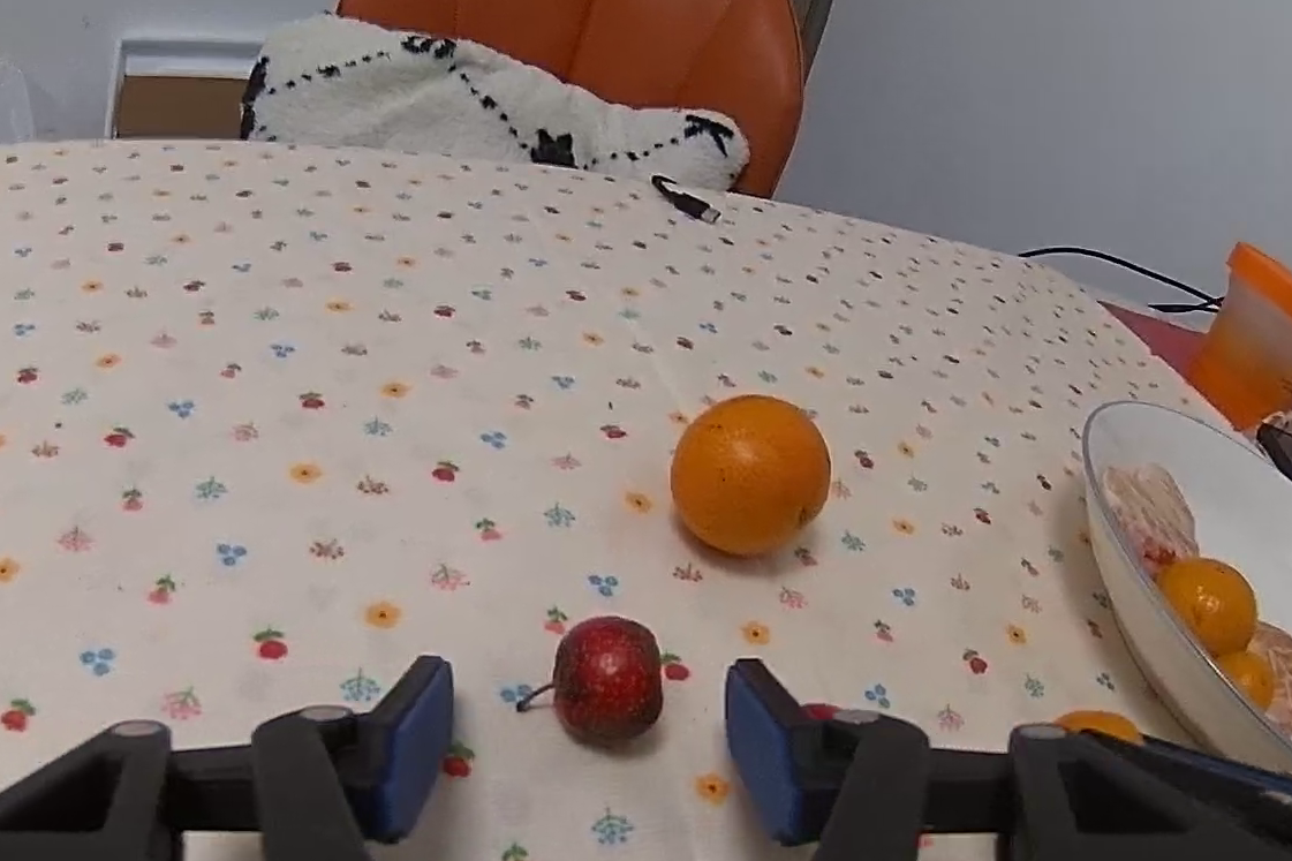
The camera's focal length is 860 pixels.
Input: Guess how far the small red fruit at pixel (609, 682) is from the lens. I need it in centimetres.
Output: 16.1cm.
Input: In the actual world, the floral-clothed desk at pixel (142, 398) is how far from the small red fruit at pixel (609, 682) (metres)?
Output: 0.156m.
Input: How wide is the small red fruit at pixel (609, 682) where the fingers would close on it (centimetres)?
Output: 2.2cm.
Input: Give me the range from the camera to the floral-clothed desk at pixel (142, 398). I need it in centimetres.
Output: 21.9cm.
